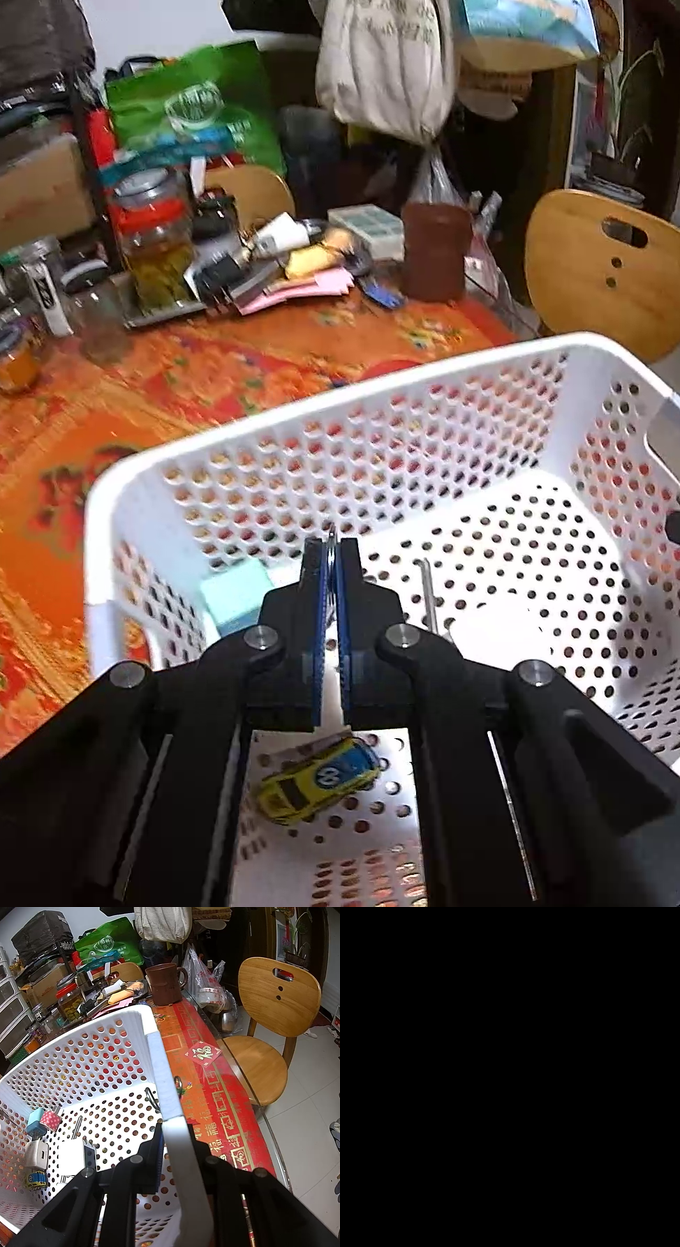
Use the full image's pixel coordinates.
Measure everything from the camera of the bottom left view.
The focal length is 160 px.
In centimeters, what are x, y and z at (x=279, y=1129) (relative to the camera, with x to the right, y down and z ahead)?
(69.7, 32.8, 80.9)

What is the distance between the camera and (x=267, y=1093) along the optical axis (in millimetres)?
590

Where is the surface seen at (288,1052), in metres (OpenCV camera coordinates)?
(0.614, -0.141, 0.664)

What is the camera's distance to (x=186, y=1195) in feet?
0.166

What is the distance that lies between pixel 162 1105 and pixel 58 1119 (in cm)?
24.5

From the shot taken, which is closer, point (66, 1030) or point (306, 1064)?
point (66, 1030)

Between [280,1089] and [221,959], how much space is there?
72.9 cm

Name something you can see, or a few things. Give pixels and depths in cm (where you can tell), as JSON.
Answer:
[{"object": "brown mug", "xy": [167, 985], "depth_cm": 39.5}, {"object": "wooden chair", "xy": [278, 993], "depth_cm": 53.8}, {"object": "toy car", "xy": [36, 1179]}, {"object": "red dotted charger", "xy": [51, 1120], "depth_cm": 20.7}]

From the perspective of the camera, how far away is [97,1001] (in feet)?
1.536

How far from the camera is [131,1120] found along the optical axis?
20.8 centimetres

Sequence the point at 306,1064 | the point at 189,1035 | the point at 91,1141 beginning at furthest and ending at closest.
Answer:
the point at 306,1064 > the point at 189,1035 > the point at 91,1141

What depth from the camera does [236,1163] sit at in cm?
15.6

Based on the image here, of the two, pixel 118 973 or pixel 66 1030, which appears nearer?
pixel 66 1030

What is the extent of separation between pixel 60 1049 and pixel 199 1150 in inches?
8.07

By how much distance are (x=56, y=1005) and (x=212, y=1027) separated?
64.3 centimetres

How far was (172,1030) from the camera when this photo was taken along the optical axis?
13.63 inches

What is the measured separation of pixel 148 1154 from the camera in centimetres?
8.2

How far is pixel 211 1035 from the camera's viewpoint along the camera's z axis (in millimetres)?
312
